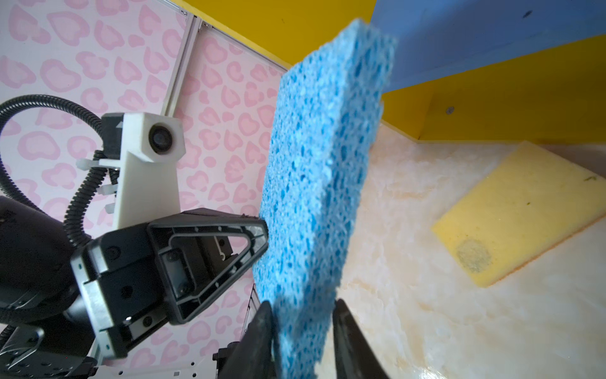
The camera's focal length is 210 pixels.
> Going by depth from the camera, is the spot at <126, 349> the nearer one relative to the spot at <65, 366>? (Y/N)
Y
> Which one is farther, camera-wise: the spot at <78, 240> or the spot at <355, 345>?
spot at <78, 240>
> I want to know how far the spot at <83, 253> is from the camera. I need it in millimetres.
118
> Could you tell me how far apart the spot at <65, 366> and the spot at <355, 345> really are, in millimetres?
263
> Determine the additional camera distance of the spot at <214, 44> over the spot at <507, 174>. I need it in millimetres.
464
> How much is the distance from the spot at <126, 349> to the spot at <507, 174>, in millimetres?
316
